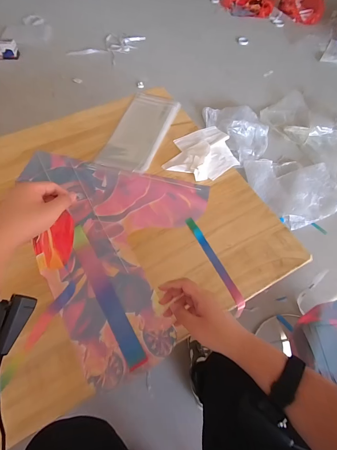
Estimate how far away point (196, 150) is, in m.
0.775
